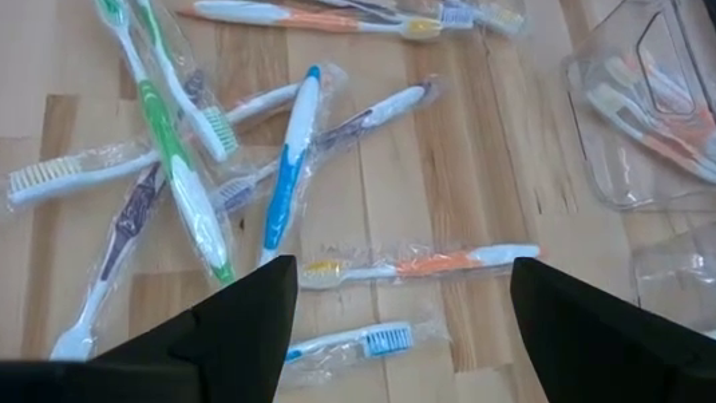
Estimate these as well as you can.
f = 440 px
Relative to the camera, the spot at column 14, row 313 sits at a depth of twenty centimetres.
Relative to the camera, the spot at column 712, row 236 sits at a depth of thirty-seven centimetres.
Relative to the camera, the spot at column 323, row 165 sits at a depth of twenty-seven centimetres.
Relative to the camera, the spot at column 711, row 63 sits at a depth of forty-six centimetres.
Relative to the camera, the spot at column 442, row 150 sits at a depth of thirty-one centimetres.
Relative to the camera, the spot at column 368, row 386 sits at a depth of twenty-four centimetres.
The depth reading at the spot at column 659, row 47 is twenty-eight centimetres.
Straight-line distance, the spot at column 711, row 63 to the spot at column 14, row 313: sixty-three centimetres.
